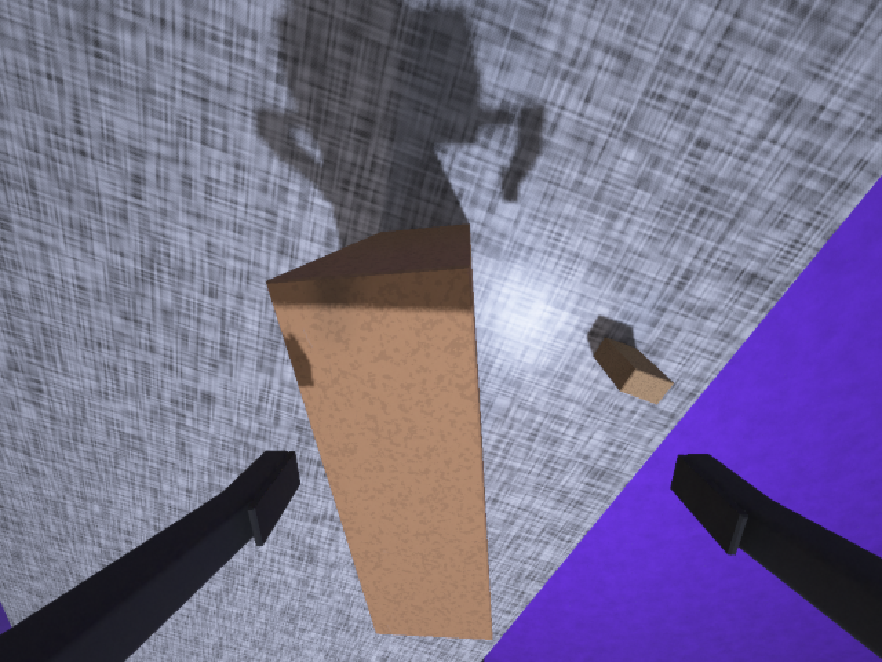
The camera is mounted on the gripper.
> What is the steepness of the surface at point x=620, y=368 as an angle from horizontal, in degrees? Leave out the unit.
90
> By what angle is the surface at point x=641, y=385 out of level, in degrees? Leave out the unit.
0
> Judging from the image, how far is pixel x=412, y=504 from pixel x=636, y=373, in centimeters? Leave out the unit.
16.5
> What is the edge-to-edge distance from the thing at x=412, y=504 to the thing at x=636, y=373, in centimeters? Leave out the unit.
9.5
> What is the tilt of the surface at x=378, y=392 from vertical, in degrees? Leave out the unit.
90
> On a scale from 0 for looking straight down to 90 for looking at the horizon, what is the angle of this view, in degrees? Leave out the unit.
24
